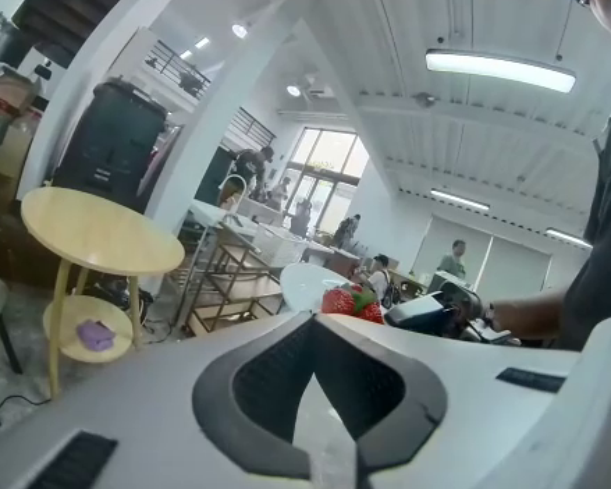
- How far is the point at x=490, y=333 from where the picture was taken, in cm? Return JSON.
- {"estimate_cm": 19.8}
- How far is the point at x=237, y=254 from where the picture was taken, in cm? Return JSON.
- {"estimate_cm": 116.8}
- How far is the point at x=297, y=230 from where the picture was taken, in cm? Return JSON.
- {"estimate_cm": 365.4}
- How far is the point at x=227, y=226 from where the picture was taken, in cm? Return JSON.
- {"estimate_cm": 113.2}
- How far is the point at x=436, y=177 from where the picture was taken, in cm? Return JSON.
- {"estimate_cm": 332.7}
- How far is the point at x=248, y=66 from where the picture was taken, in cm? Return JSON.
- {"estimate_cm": 107.8}
